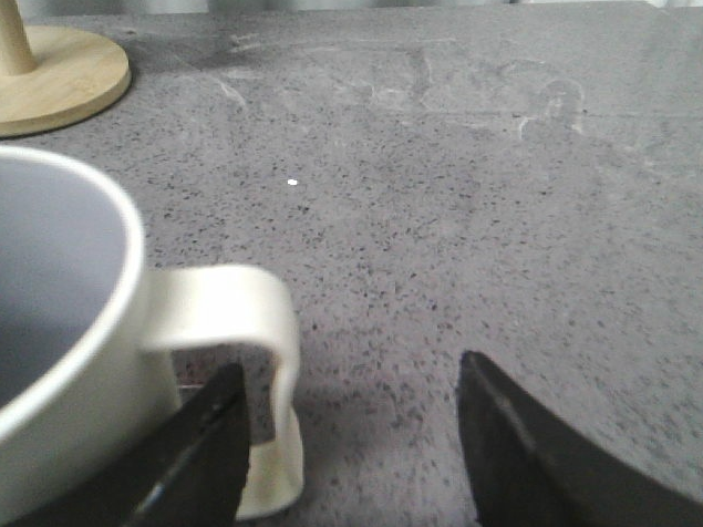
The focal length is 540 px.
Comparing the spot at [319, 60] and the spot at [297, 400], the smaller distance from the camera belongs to the spot at [297, 400].
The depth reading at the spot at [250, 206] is twenty-six centimetres.
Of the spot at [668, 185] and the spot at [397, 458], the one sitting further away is the spot at [668, 185].
